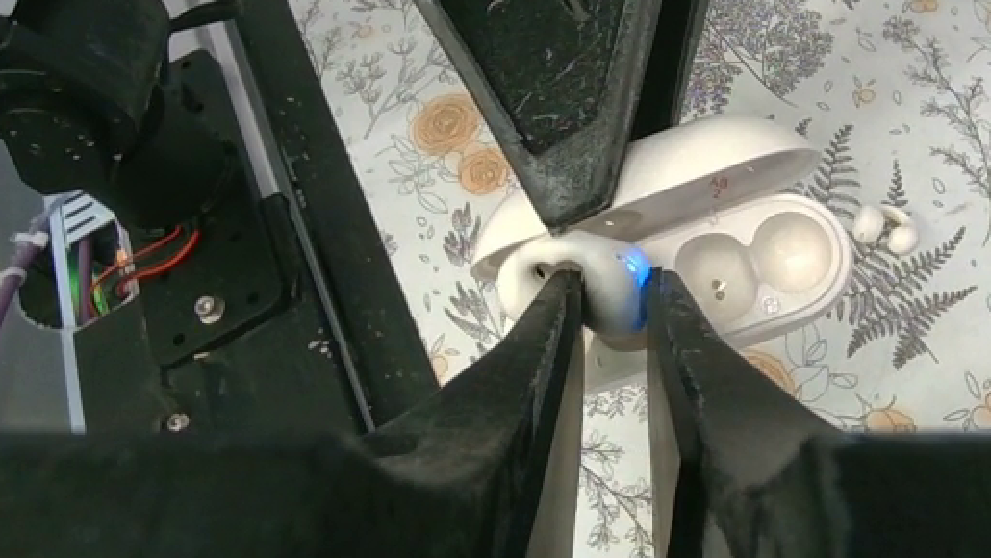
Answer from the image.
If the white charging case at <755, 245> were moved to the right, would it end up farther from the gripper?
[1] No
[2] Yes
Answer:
2
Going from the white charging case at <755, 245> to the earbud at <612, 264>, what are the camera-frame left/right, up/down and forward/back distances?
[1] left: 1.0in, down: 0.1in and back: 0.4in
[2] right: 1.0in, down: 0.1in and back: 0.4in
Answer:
1
